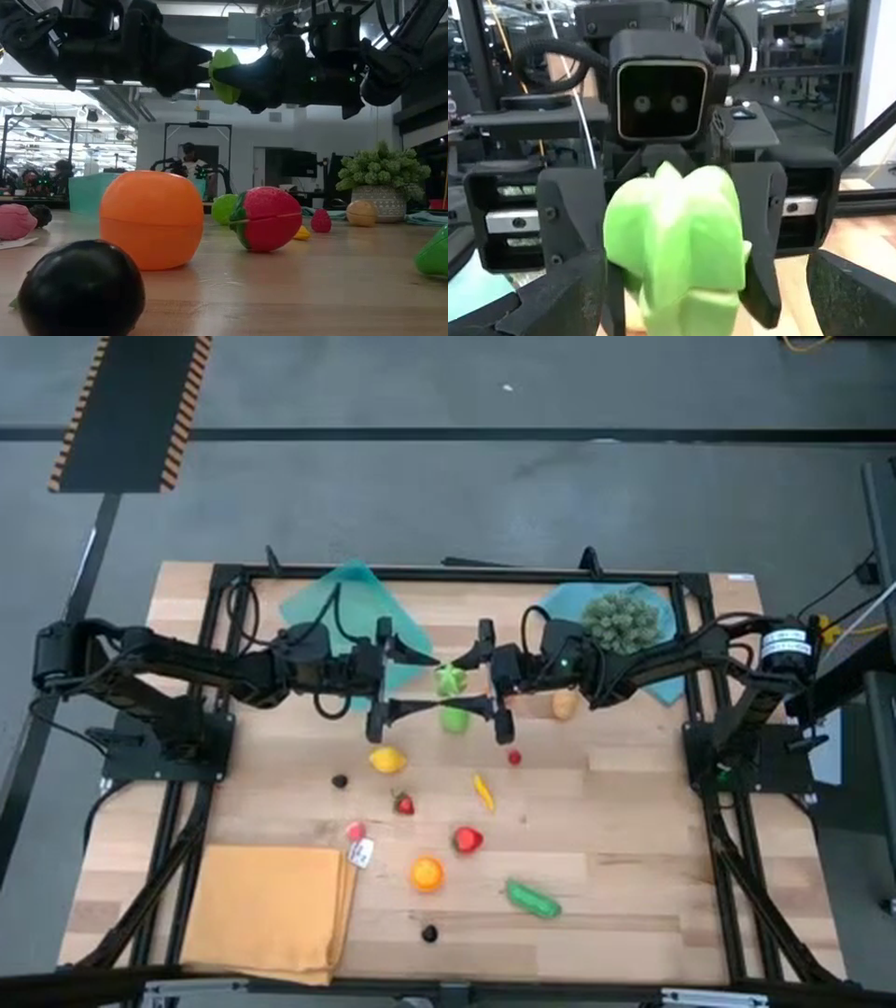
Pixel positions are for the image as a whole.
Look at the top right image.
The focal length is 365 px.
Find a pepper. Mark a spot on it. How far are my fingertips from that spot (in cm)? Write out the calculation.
Where the fingertips would meet: at (709, 264), depth ≈ 11.0 cm
Pepper: at (675, 254), depth ≈ 10.7 cm
Ahead = object depth - fingertip depth = 10.7 - 11.0 = -0.3 cm
Right of the fingertips ≈ -1.0 cm
Down from the fingertips ≈ -0.3 cm
Distance = √(ahead² + right² + down²) = √((-0.3)² + (-1.0)² + (-0.3)²) = 1.1 cm
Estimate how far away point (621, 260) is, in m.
0.118
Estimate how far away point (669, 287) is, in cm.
11.0
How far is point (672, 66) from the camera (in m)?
0.170
